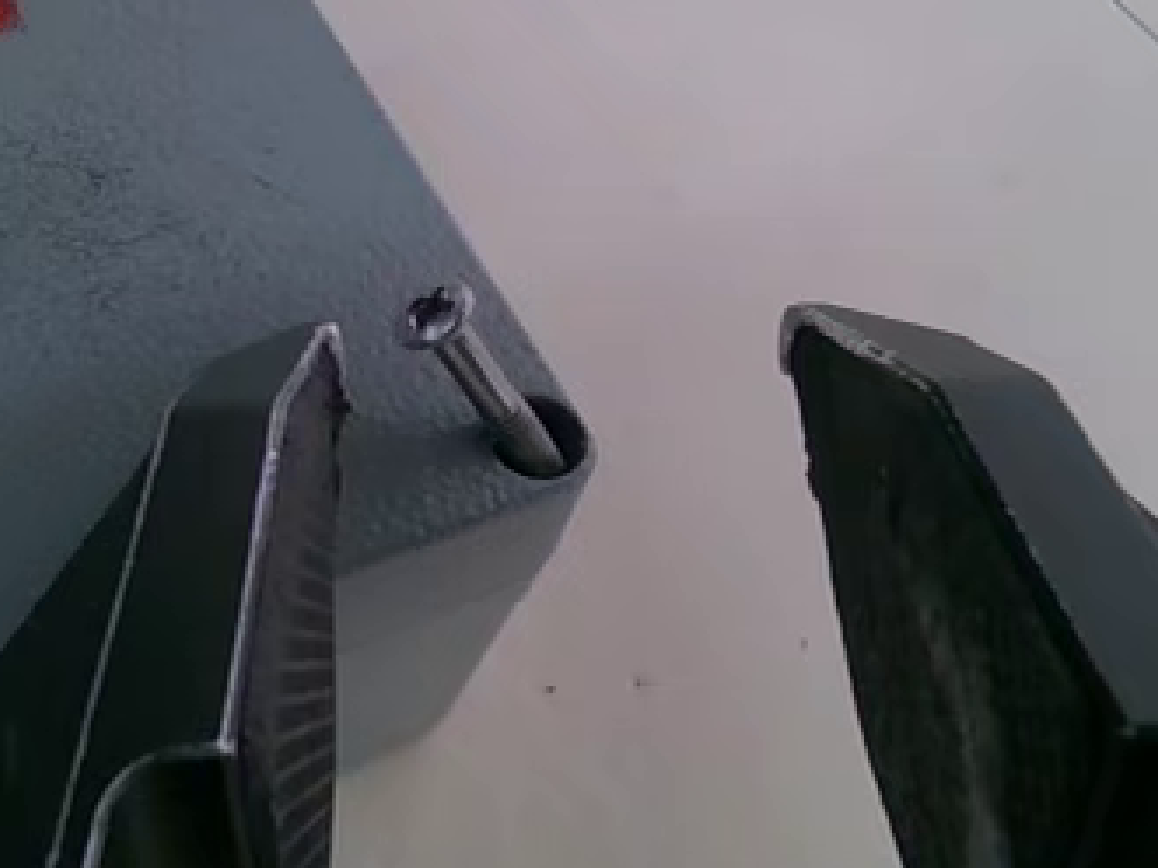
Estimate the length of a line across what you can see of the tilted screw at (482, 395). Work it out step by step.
Physical size ≈ 1.7 cm
Opposite edges: (426, 296), (527, 476)
Size in pixels = √((527 - 426)² + (476 - 296)²) = 206 px
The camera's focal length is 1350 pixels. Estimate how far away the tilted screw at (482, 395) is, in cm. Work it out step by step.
Distance from the camera = focal length · physical size / size in pixels = 1350 · 1.7 / 206 = 11.1 cm
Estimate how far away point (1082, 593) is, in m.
0.062
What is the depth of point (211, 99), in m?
0.134
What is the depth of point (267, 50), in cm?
13.9
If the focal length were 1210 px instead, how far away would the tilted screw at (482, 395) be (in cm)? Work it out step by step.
Distance from the camera = focal length · physical size / size in pixels = 1210 · 1.7 / 206 = 10.0 cm
